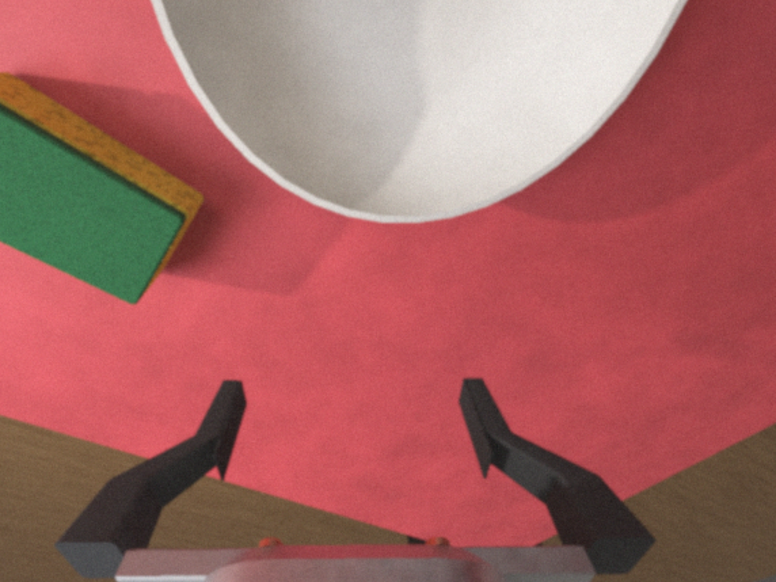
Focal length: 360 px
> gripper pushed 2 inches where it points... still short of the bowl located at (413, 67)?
Yes.
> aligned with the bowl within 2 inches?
No.
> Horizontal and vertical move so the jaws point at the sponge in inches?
4.9 to the left, then 2.4 up
